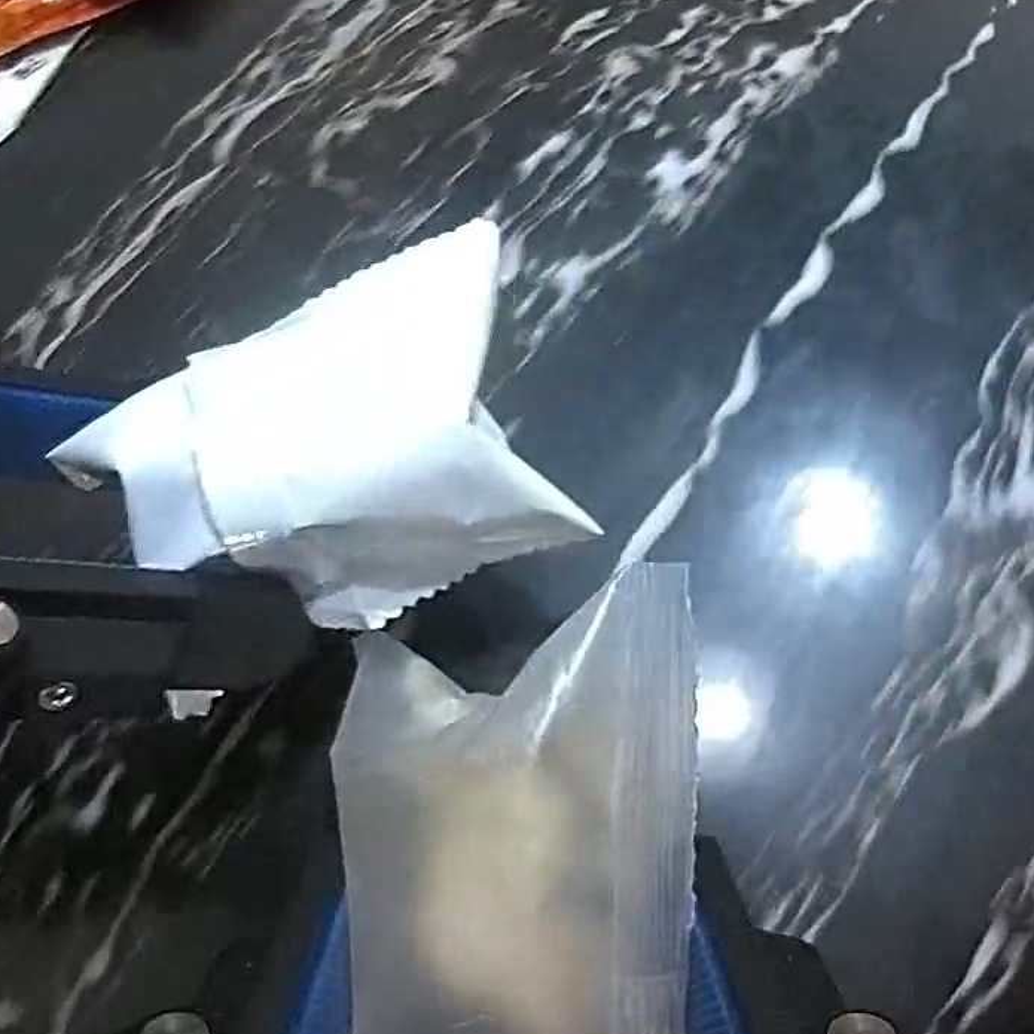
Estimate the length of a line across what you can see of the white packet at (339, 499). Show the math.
Actual size ~ 4.7 cm
Endpoints: (268, 328), (389, 620)
Size in pixels = sqrt((389 - 268)**2 + (620 - 328)**2) = 316 px
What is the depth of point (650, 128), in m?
0.197
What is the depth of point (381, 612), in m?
0.138
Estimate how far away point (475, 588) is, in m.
0.169
